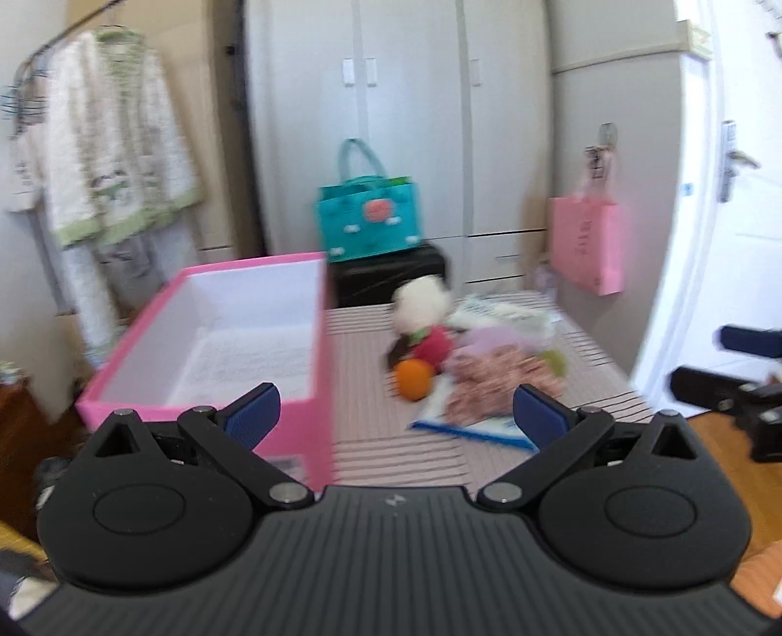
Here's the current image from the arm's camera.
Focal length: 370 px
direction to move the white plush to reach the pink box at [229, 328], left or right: left
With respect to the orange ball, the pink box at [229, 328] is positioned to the left in the frame.
